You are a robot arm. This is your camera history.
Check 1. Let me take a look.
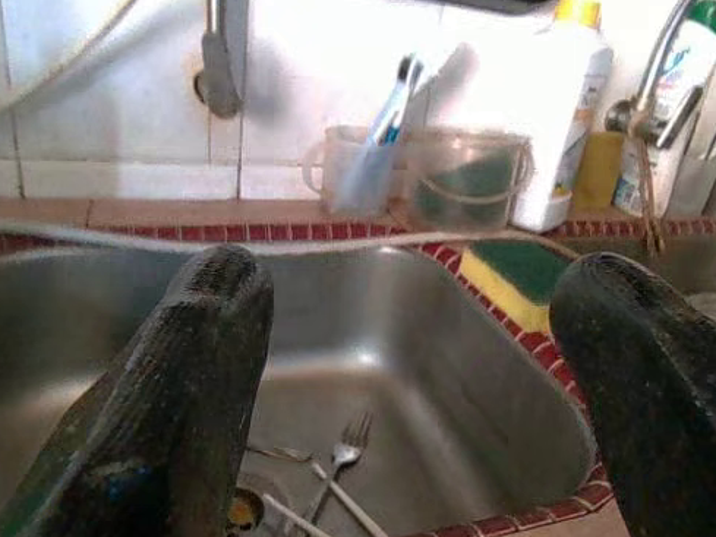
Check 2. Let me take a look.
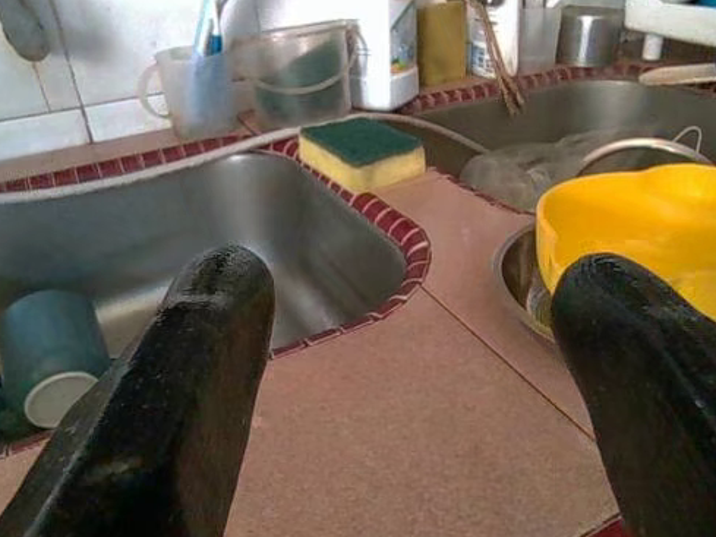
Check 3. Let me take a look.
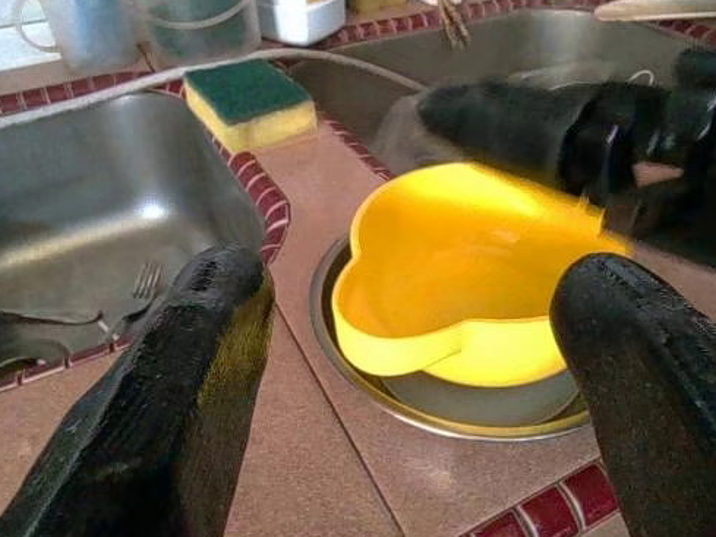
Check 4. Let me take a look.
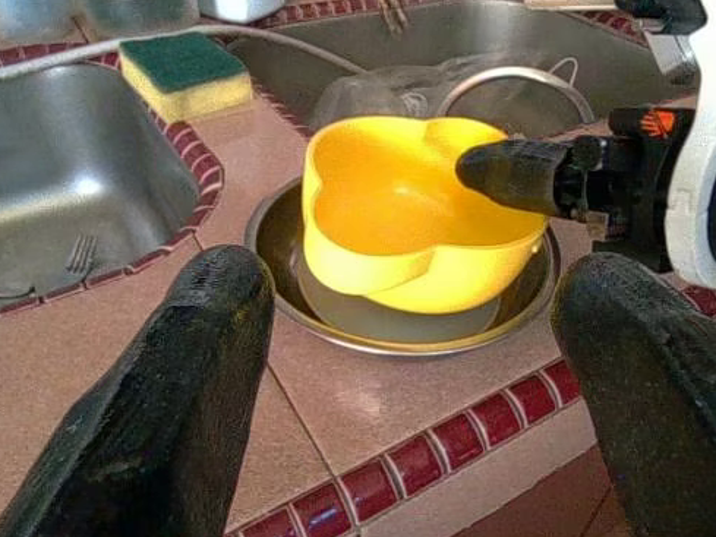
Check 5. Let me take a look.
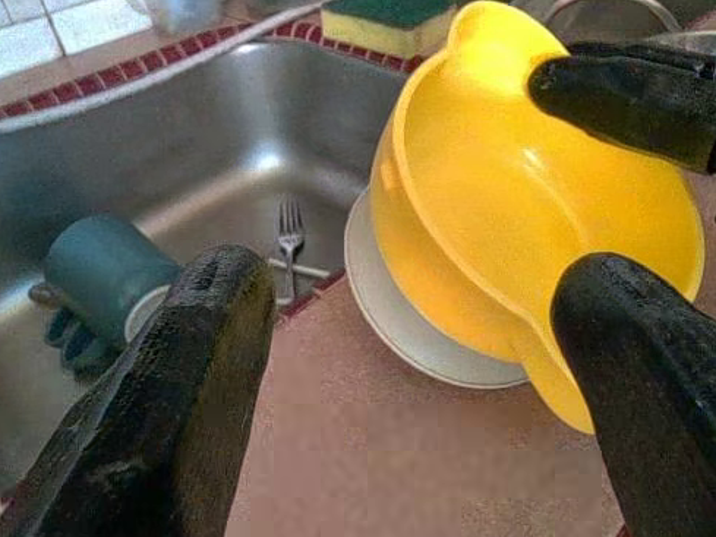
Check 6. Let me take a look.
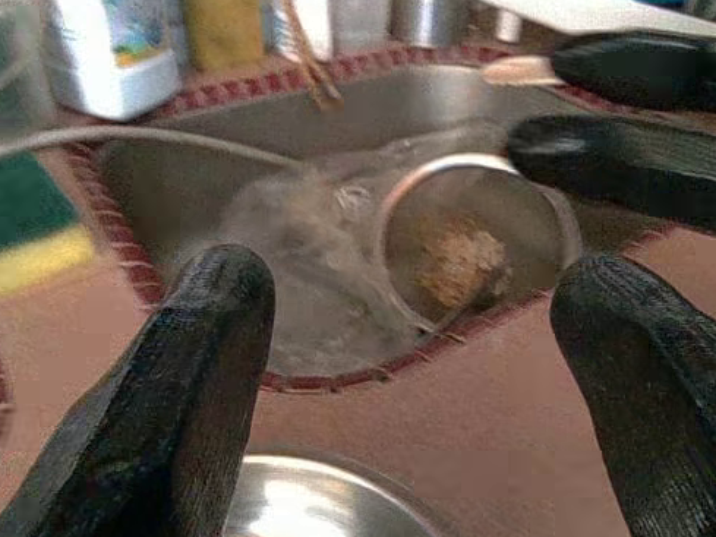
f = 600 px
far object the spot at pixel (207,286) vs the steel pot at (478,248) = the steel pot at (478,248)
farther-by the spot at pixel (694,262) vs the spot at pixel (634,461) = 22.9 cm
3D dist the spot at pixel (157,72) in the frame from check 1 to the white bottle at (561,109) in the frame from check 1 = 36.5 cm
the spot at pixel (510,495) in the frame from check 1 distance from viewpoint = 42.6 cm
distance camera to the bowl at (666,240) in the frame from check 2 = 29.8 cm
